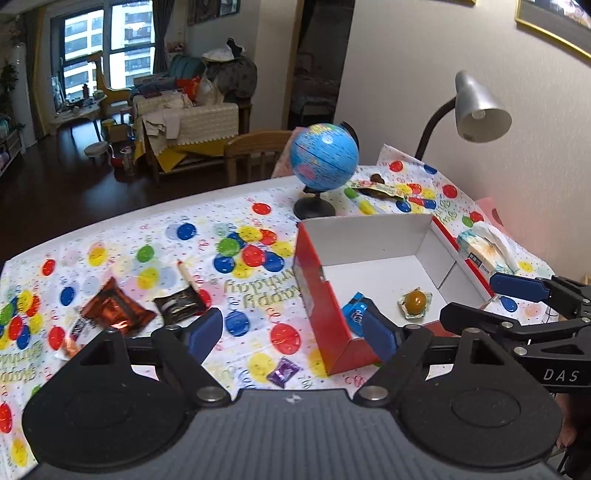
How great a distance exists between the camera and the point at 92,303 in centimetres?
32.3

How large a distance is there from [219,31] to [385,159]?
2.517m

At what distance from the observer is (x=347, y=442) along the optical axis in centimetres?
4.4

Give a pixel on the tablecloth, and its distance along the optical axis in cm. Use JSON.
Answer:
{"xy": [229, 302], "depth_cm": 42.5}

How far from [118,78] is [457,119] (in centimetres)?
486.5

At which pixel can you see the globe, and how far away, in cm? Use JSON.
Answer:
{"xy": [324, 157], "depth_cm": 48.7}

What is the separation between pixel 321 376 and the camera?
35.2cm

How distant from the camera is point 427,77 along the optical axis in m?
0.776

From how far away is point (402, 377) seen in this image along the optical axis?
65 millimetres

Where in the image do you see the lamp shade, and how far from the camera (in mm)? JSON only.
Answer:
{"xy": [477, 106], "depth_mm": 419}

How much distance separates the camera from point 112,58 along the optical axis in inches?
115.06

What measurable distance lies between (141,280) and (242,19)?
232.8 centimetres

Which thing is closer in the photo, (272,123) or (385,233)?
(385,233)

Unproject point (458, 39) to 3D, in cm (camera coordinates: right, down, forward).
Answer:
(55.7, -69.3, 60.1)

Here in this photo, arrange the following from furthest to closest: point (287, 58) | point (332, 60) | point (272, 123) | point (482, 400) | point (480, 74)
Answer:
point (332, 60) > point (272, 123) > point (287, 58) > point (480, 74) > point (482, 400)

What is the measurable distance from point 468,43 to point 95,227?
1.199 metres

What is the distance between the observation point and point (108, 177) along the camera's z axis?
2.043m

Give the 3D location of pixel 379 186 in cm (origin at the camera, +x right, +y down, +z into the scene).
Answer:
(23.8, -16.3, 71.9)

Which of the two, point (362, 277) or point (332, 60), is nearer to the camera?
point (362, 277)

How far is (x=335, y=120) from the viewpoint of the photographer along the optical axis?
1272 mm
